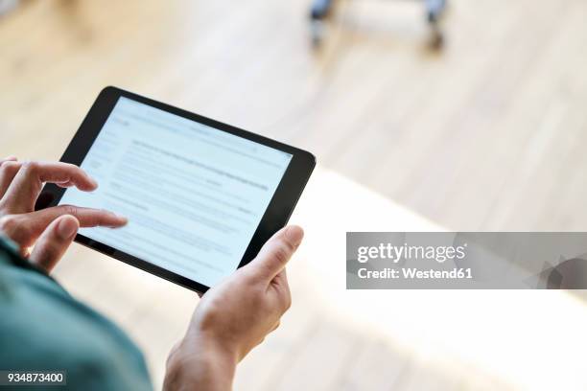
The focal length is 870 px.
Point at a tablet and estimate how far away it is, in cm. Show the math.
Pixel: (180, 187)
Edges: (61, 158), (290, 214)
Apparent size = sqrt((290 - 61)**2 + (214 - 158)**2) = 236 px
Real size ~ 18.3 cm
Distance = focal length * real size / apparent size = 870 * 18.3 / 236 = 67.5 cm
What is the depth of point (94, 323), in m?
0.459
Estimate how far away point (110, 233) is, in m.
0.665
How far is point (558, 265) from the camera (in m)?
0.915
